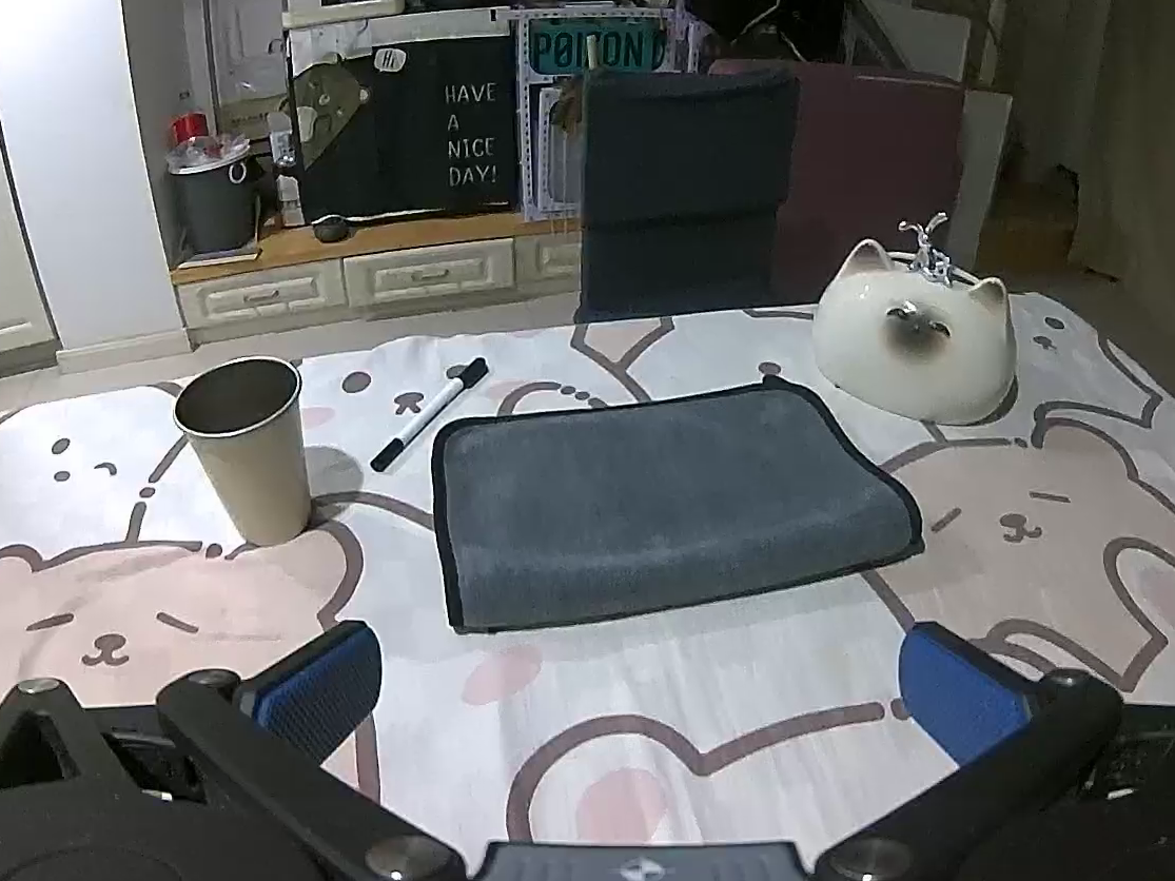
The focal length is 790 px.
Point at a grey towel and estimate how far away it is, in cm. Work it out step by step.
Location: (580, 515)
Opposite edges: (436, 532), (883, 472)
Span in pixels = sqrt((883 - 436)^2 + (532 - 472)^2) = 451 px
Real span ≈ 30.1 cm
Depth = focal length * real span / span in pixels = 790 * 30.1 / 451 = 52.7 cm
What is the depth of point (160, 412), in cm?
58.1
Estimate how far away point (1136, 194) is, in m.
2.52
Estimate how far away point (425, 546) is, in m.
0.49
